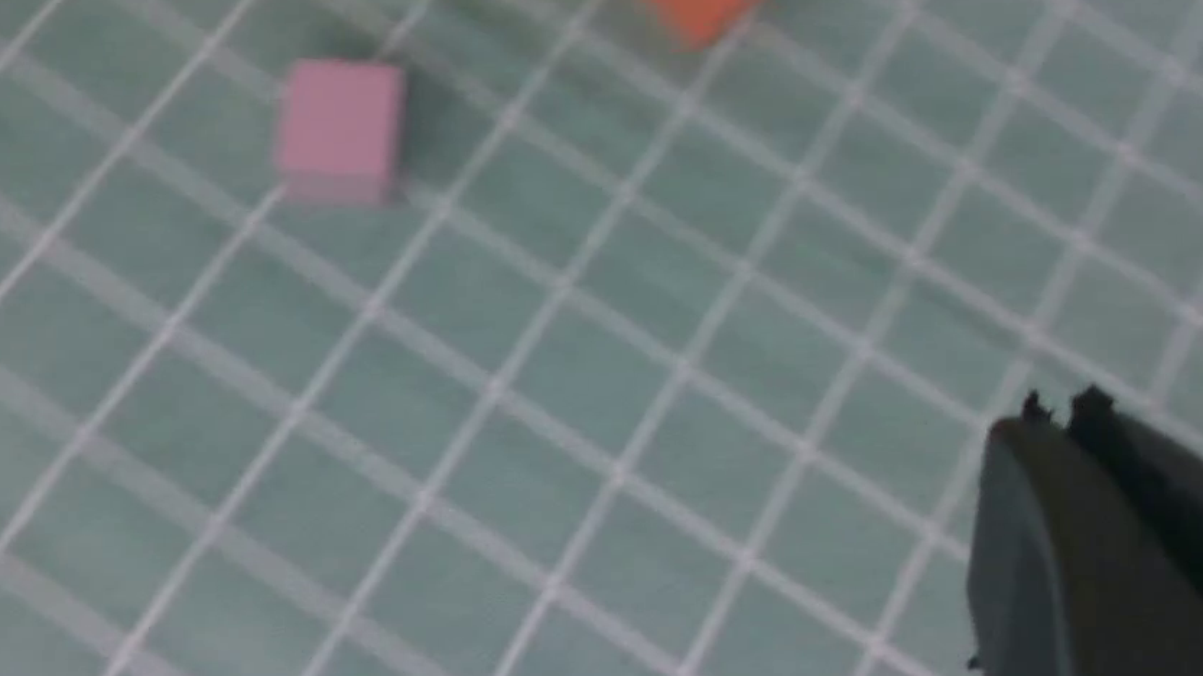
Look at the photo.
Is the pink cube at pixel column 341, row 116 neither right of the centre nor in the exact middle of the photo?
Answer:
yes
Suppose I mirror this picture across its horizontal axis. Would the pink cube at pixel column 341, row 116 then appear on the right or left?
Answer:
left
